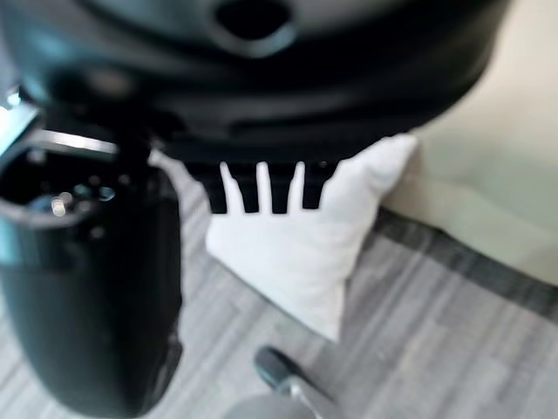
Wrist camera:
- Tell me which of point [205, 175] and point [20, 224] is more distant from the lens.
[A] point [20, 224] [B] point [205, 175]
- B
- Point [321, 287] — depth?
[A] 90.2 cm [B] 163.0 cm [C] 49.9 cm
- C
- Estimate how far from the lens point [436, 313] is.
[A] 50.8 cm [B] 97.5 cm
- A
